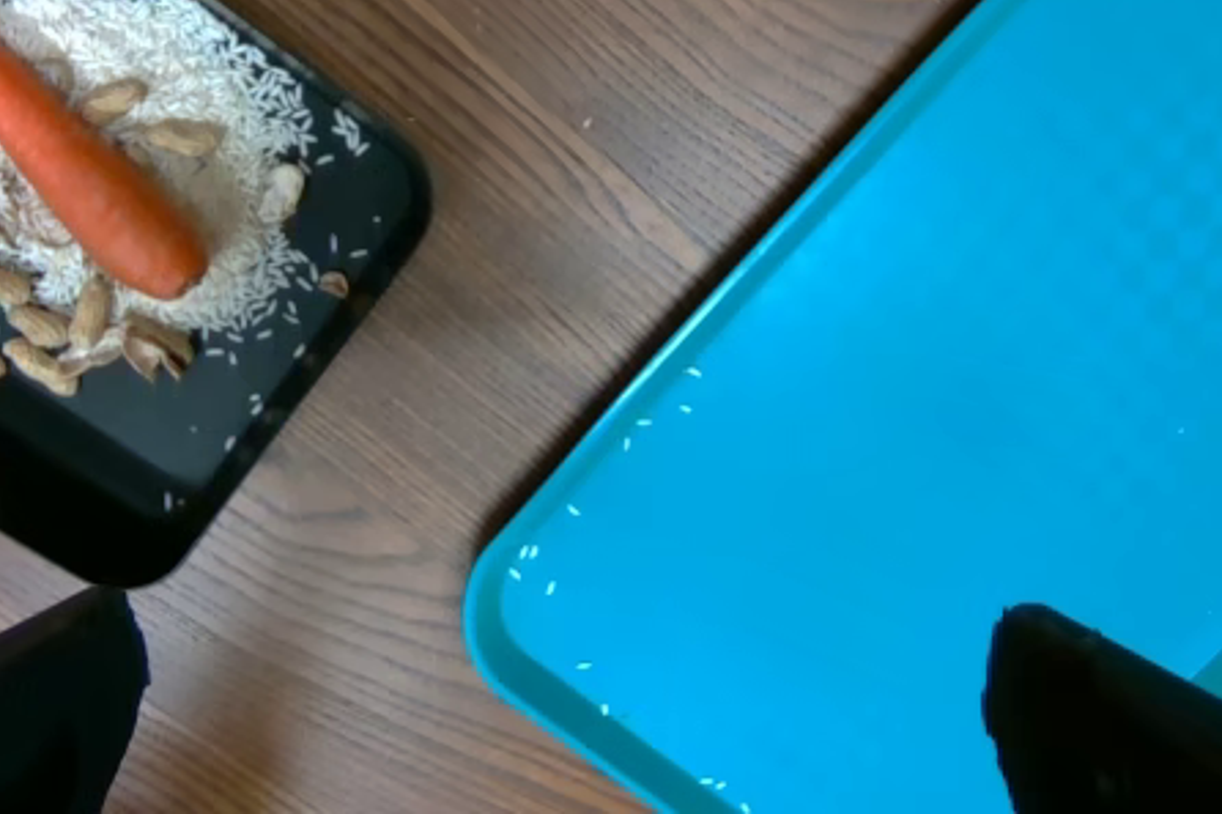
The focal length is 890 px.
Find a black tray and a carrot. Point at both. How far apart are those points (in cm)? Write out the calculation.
Black tray: pixel (100, 472), depth: about 32.8 cm
Carrot: pixel (121, 220), depth: about 27.7 cm
Offset across the image: about 9.4 cm
Depth offset = 32.8 - 27.7 = 5.1 cm
Straight-line distance = sqrt(offset across the image^2 + depth offset^2) = sqrt(9.4^2 + 5.1^2) = 10.7 cm
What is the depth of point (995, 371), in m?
0.350
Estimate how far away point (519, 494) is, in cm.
34.8
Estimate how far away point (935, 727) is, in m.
0.383
